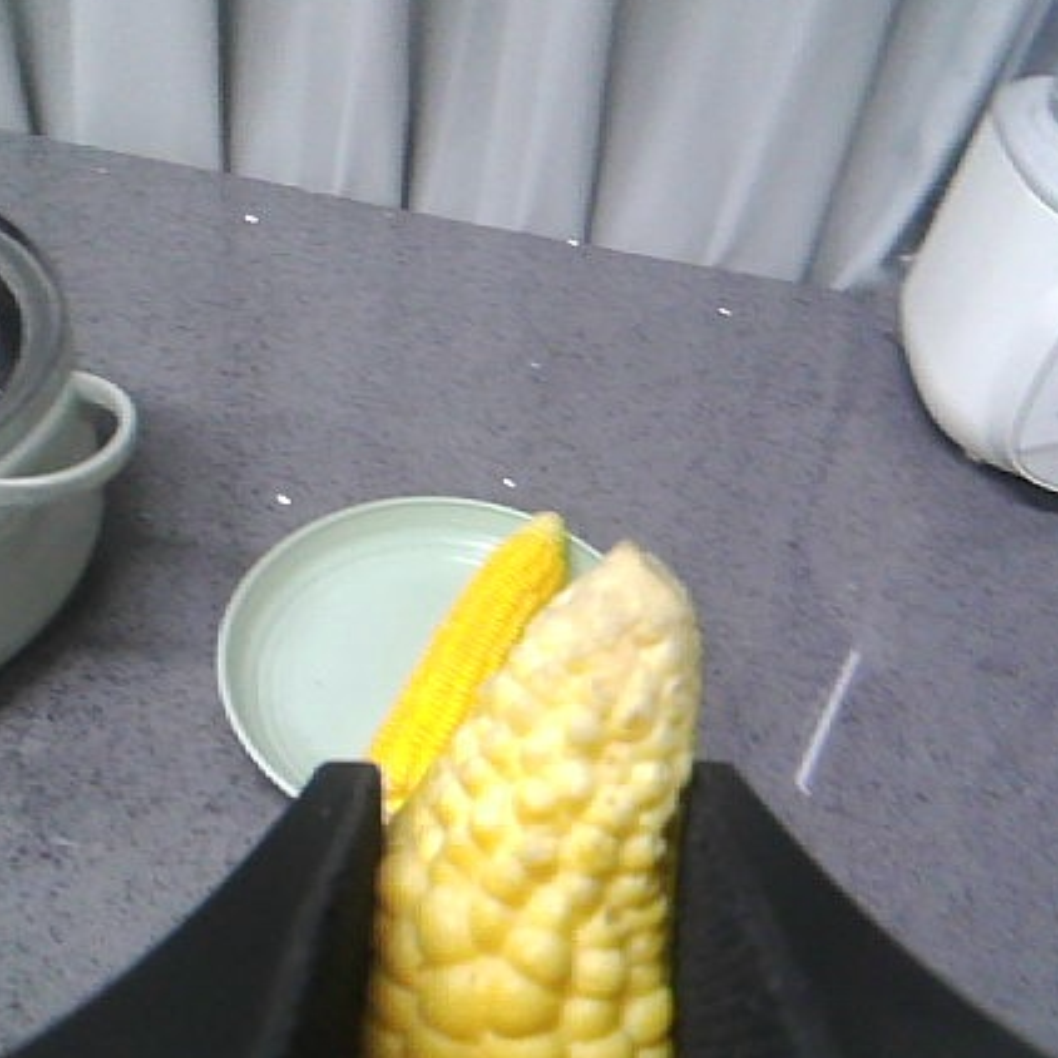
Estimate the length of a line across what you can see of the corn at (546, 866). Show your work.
Actual size ≈ 2.4 cm
Edges: (384, 861), (667, 871)
Size in pixels = √((667 − 384)² + (871 − 861)²) = 283 px
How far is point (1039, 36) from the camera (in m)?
0.740
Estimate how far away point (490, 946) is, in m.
0.083
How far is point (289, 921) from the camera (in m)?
0.086
